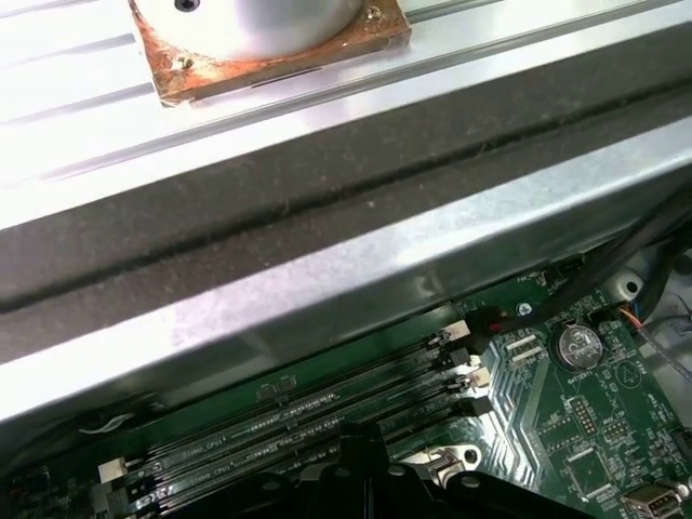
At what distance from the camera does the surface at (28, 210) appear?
About 222 mm.
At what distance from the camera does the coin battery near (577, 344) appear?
About 191 mm.
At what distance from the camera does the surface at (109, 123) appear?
About 241 mm.
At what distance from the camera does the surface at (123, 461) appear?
About 155 mm.
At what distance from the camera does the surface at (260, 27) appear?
About 230 mm.
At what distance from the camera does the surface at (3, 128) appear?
About 235 mm.
